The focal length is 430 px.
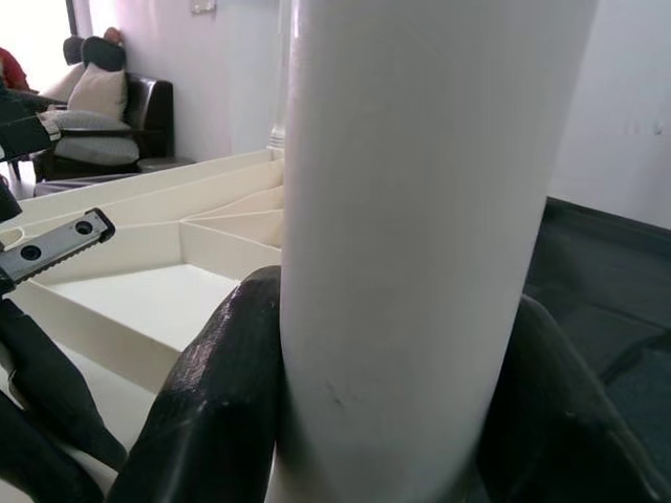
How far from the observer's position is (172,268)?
315 millimetres

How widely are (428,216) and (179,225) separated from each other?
295mm

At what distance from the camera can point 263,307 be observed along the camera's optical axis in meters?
0.067

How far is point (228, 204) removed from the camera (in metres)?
0.448

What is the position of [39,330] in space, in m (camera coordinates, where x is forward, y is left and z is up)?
(0.160, 0.110, -0.033)

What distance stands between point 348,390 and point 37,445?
0.137 m

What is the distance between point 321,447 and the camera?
61 mm

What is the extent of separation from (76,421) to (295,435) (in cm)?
12.8

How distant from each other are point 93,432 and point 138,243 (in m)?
0.182

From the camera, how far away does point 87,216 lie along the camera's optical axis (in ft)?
0.513

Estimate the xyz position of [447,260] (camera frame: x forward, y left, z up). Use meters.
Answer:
(0.052, -0.014, -0.002)

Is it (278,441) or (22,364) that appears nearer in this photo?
(278,441)

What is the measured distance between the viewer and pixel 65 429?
149 mm

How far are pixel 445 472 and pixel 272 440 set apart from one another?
0.084 feet

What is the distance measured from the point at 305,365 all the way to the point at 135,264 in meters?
0.289

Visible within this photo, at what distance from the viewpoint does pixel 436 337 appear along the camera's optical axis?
2.12 inches

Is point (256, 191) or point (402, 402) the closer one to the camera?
point (402, 402)

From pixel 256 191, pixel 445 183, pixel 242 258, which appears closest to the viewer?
pixel 445 183

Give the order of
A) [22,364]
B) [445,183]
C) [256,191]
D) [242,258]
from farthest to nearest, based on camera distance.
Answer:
[256,191] → [242,258] → [22,364] → [445,183]

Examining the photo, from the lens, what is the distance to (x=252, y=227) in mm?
353

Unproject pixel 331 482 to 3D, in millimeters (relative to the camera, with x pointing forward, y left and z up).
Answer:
(61, 0, -35)

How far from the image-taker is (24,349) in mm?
152

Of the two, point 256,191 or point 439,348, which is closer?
point 439,348
